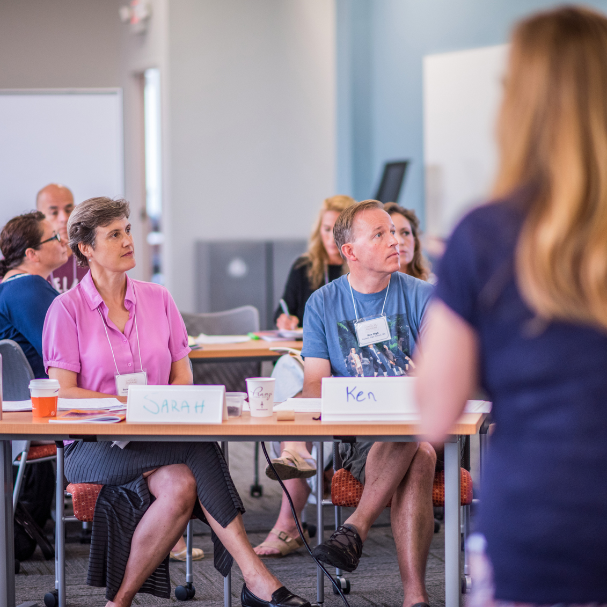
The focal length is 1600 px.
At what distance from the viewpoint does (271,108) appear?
1335 cm

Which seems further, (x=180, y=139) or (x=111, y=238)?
(x=180, y=139)

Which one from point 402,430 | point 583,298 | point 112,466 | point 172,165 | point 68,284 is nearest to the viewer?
point 583,298

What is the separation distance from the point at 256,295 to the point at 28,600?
8028 mm

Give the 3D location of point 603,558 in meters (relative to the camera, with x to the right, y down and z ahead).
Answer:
(0.35, 0.30, 1.88)

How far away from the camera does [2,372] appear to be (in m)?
5.68

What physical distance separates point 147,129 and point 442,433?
40.0ft

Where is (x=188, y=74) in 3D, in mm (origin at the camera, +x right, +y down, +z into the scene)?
(-921, -1829, 12738)

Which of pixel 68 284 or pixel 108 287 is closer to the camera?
pixel 108 287

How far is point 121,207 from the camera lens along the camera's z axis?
539cm

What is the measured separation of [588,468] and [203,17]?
11.2 meters

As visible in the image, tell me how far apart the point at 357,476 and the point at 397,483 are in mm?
313

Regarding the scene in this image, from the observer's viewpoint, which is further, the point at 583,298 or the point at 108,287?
the point at 108,287

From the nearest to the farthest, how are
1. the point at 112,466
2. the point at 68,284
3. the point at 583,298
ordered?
1. the point at 583,298
2. the point at 112,466
3. the point at 68,284

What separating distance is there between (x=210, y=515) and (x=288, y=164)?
9141 mm

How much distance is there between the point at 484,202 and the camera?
1923 mm

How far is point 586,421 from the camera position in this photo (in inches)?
73.1

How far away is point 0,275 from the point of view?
656 centimetres

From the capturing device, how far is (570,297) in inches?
71.4

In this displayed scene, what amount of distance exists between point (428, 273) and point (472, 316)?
5.09 m

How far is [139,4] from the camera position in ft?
42.5

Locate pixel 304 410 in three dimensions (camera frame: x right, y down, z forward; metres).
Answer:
(0.00, 0.29, 4.35)

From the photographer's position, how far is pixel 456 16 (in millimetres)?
11300
